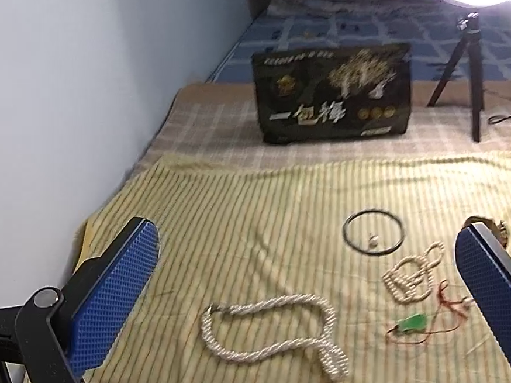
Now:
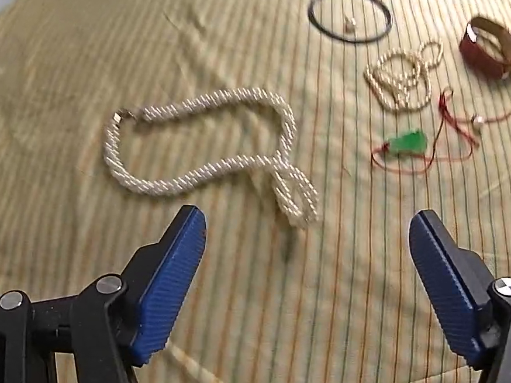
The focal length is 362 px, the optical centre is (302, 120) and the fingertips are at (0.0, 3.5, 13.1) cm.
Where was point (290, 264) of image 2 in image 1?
out of view
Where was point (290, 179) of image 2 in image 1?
[331, 352]
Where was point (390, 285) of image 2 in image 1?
out of view
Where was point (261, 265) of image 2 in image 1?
out of view
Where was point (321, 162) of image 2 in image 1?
[352, 340]
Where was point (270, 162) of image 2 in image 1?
[317, 342]
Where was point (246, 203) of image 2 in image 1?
[301, 367]
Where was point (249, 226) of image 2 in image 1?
[303, 381]
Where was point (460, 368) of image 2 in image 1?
out of view
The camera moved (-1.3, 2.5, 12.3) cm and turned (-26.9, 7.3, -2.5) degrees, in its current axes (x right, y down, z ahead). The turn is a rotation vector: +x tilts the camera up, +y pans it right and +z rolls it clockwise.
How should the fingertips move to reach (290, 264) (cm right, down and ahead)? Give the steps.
Same point in image 1: out of view, so can't triangulate
Depth by eye ~ 18.8 cm
Right of the camera ~ -0.7 cm
Down from the camera ~ 7.9 cm
Offset = (right, down, depth) - fingertips = (-0.7, 7.9, 18.8) - (0.0, 3.5, 13.1) = (-0.7, 4.4, 5.7) cm
Between the fingers? no
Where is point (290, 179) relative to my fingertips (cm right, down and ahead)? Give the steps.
Same point in image 1: (331, 352)
Lens distortion: too large to triangulate
Depth by eye ~ 21.6 cm
Right of the camera = (x - centre x) * depth / focal length = (290 - 302) * 21.6 / 362 = -0.7 cm
Down from the camera = (y - centre y) * depth / focal length = (179 - 120) * 21.6 / 362 = 3.5 cm
Offset = (right, down, depth) - fingertips = (-0.7, 3.5, 21.6) - (0.0, 3.5, 13.1) = (-0.7, 0.0, 8.5) cm
Between the fingers? no
